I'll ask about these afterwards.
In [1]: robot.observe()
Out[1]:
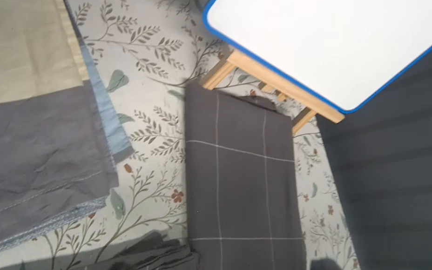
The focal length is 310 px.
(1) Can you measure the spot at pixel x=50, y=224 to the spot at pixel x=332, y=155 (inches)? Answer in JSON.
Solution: {"result_in": 20.9}
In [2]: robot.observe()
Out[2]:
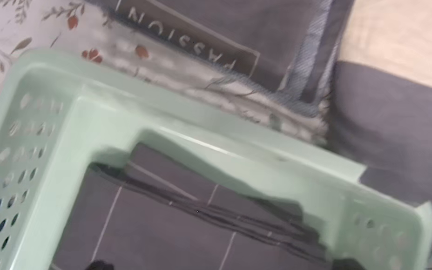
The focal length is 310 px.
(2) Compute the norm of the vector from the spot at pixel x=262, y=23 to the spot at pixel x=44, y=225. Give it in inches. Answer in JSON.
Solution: {"result_in": 8.6}
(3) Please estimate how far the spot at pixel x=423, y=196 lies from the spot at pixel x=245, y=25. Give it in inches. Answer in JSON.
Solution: {"result_in": 7.6}
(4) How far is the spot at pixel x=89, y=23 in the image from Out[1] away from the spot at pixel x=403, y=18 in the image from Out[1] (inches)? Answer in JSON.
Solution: {"result_in": 14.2}
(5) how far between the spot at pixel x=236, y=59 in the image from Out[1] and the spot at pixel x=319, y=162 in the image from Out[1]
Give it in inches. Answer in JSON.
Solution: {"result_in": 11.4}
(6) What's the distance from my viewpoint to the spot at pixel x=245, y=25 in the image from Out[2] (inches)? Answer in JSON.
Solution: {"result_in": 9.3}
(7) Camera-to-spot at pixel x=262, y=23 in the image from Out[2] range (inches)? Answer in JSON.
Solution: {"result_in": 9.4}
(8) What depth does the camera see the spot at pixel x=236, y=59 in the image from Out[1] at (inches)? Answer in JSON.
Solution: {"result_in": 13.3}
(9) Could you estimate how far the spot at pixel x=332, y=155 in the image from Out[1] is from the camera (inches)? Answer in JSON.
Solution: {"result_in": 25.1}
